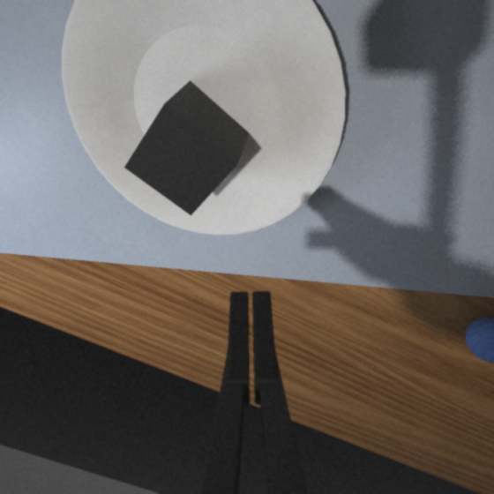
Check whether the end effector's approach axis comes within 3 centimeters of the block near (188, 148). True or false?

false

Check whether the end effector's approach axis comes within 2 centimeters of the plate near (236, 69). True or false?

false

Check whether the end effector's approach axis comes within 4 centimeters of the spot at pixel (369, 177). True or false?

false

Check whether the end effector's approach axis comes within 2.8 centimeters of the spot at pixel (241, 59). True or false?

false

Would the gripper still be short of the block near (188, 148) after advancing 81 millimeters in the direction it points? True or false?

true

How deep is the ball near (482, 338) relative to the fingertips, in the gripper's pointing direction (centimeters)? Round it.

Something like 9 centimeters.

